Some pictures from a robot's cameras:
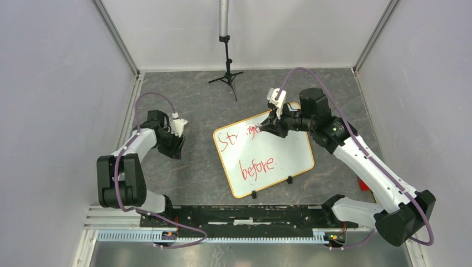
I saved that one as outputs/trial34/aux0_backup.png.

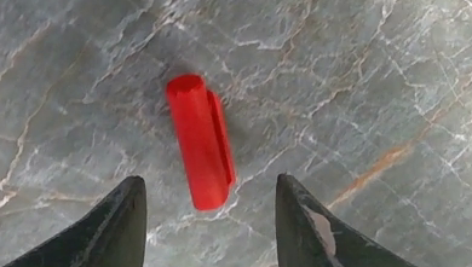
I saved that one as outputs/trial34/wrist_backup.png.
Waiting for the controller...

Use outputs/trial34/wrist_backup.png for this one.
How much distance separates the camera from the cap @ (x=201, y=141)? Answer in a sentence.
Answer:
The camera is 5.9 inches from the cap @ (x=201, y=141).
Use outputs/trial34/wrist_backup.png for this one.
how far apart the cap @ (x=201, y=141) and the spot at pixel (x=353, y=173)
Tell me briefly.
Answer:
About 2.2 inches apart.
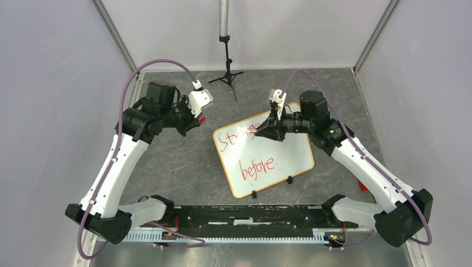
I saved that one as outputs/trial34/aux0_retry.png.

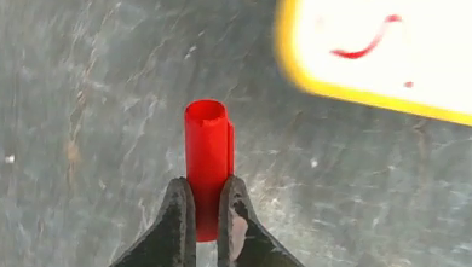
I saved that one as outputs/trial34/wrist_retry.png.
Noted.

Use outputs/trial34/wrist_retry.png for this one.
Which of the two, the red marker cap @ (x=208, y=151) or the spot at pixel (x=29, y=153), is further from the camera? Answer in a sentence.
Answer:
The spot at pixel (x=29, y=153) sits farther back.
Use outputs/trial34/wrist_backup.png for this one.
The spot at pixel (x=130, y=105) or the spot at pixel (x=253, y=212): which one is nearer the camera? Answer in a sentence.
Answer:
That would be the spot at pixel (x=130, y=105).
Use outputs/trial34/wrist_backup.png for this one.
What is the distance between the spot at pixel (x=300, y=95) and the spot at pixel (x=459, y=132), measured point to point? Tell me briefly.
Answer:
~2.2 inches
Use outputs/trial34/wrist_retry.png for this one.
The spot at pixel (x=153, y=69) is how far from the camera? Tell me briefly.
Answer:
Roughly 16.6 inches.
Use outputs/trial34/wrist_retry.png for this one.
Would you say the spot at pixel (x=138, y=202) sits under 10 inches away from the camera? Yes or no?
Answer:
No
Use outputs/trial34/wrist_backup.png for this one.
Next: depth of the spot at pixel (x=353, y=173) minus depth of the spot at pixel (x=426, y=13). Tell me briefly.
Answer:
1.0 inches farther.
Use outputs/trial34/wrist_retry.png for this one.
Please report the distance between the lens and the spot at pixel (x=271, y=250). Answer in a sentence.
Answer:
It's 3.6 inches away.
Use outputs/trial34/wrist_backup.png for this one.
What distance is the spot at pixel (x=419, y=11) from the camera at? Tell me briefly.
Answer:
Maybe 5.7 inches.
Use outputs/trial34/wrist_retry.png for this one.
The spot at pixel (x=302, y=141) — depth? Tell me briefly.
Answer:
About 16.2 inches from the camera.
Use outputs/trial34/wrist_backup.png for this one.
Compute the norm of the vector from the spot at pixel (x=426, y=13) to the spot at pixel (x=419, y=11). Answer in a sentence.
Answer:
I get 0.1 inches.
